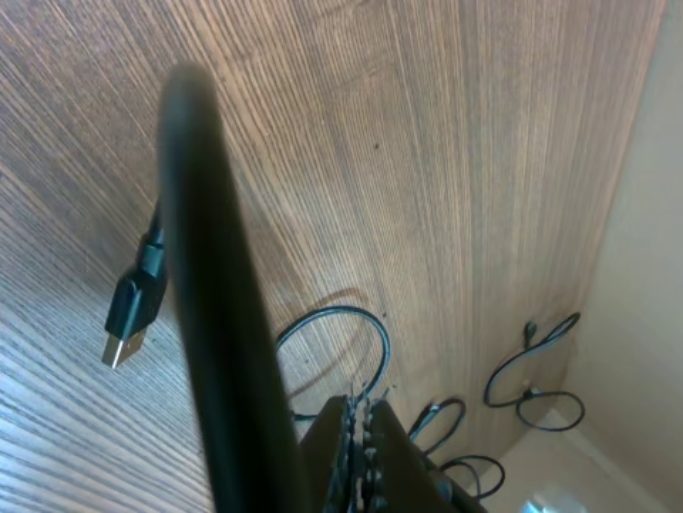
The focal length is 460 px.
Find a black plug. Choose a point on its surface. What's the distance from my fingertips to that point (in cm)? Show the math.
Where the fingertips would meet: pixel (359, 421), depth ≈ 9.5 cm
Black plug: pixel (140, 285), depth ≈ 22.6 cm
Forward = object depth - fingertip depth = 22.6 - 9.5 = 13.1 cm
Right of the fingertips ≈ -10.9 cm
Down from the fingertips ≈ -2.0 cm
Distance = √(forward² + right² + down²) = √(13.1² + (-10.9)² + (-2.0)²) = 17.2 cm
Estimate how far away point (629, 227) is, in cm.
55.8
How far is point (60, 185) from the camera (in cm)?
18.8
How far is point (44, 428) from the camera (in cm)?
24.7
